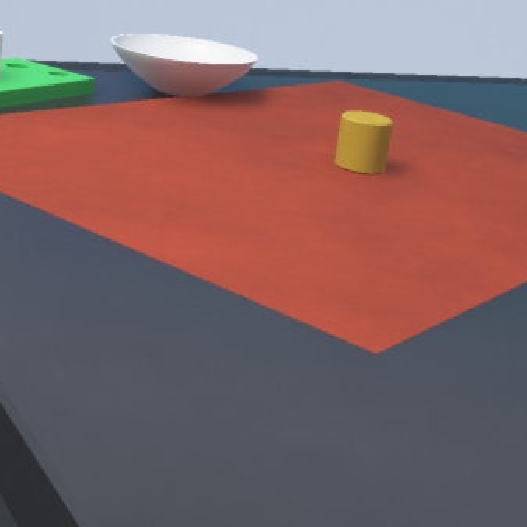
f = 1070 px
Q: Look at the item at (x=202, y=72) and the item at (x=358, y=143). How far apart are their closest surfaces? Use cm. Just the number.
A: 12.0
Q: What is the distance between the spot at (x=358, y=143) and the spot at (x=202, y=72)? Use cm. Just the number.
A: 14.7
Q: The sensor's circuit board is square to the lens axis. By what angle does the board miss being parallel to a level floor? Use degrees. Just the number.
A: 70
